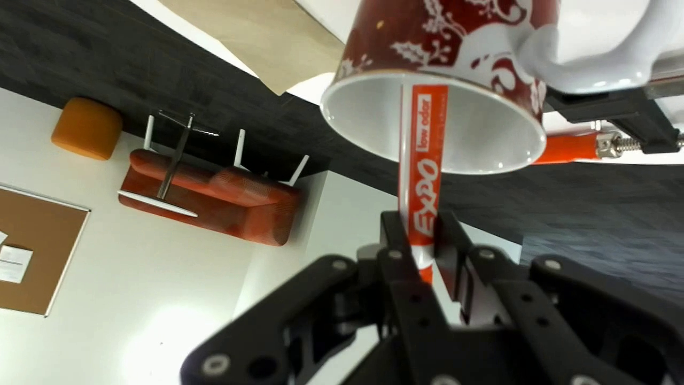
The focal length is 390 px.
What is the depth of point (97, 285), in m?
5.077
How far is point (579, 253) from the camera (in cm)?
525.2
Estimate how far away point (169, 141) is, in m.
5.242
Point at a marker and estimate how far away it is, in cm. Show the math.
Pixel: (422, 176)
Opposite edges: (399, 182), (440, 184)
Size in the image = √((440 - 399)² + (184 - 182)²) = 41 px
Real size ≈ 1.7 cm
Depth = focal length × real size / size in the image = 390 × 1.7 / 41 = 16.2 cm
